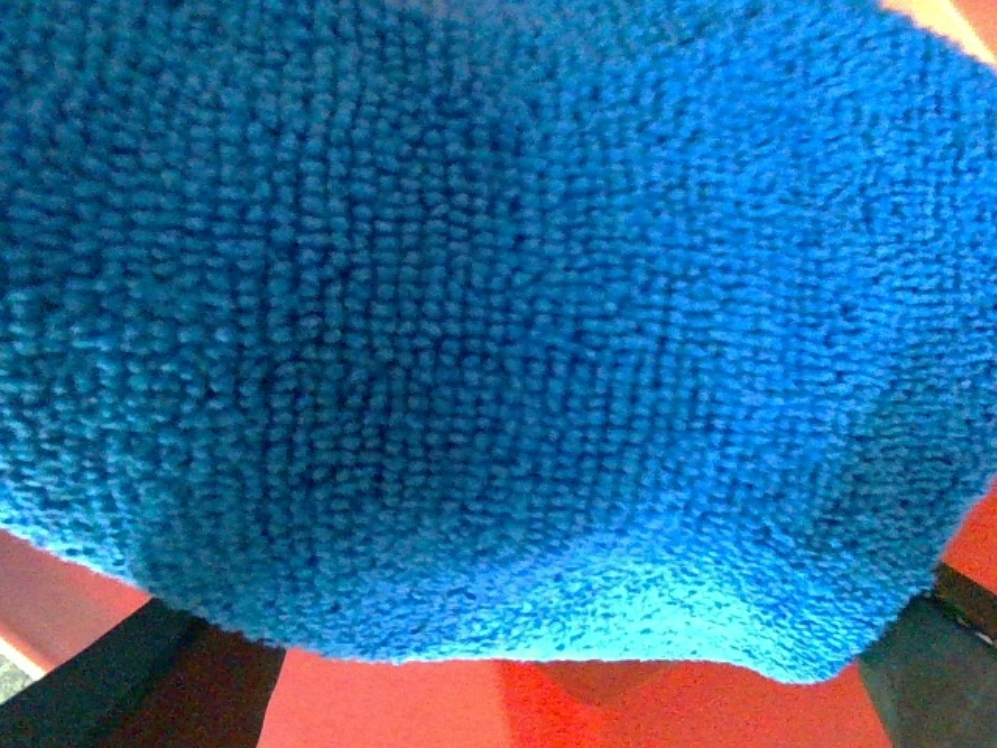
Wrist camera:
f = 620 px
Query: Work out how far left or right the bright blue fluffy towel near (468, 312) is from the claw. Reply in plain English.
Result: The arm's lateral step to align the jaws with the bright blue fluffy towel near (468, 312) is 11 millimetres left.
